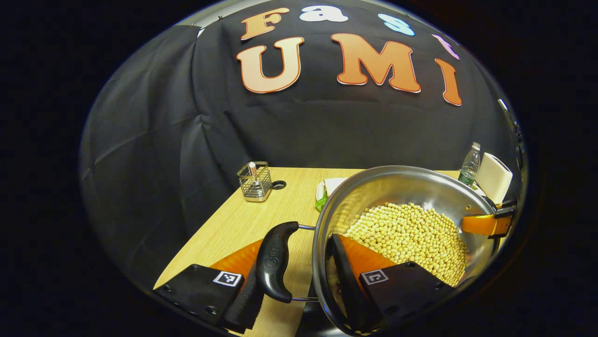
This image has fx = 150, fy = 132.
Question: Is it the black side handle seen at (275, 262) or the surface at (402, 86) that's closer to the camera?
A: the black side handle seen at (275, 262)
B: the surface at (402, 86)
Answer: A

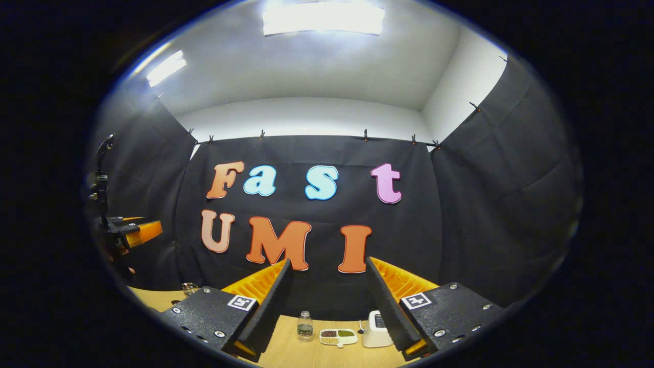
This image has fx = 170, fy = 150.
Question: Is it the surface at (326, 75) or the surface at (429, 209) that's closer to the camera?
A: the surface at (429, 209)
B: the surface at (326, 75)
Answer: A

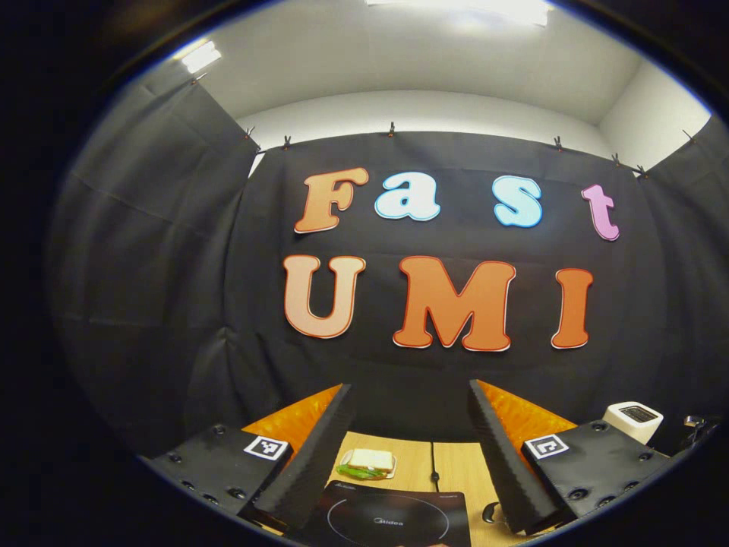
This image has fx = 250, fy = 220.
Question: Is it the surface at (324, 228) or the surface at (585, 267) that's closer to the camera?
A: the surface at (585, 267)
B: the surface at (324, 228)
Answer: A

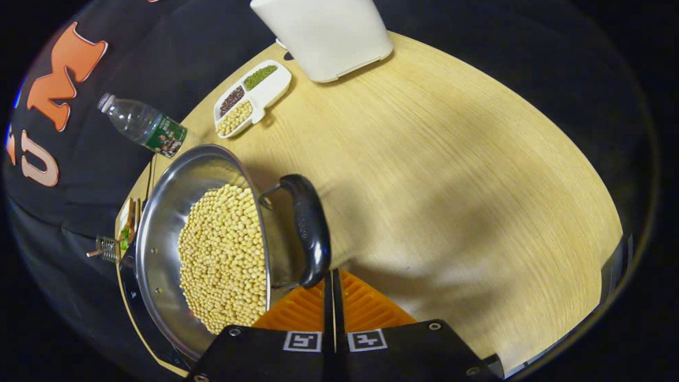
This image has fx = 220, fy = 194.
Question: Is it the wooden table seen at (446, 186) or the surface at (242, 143) that's closer to the camera?
A: the wooden table seen at (446, 186)
B: the surface at (242, 143)
Answer: A

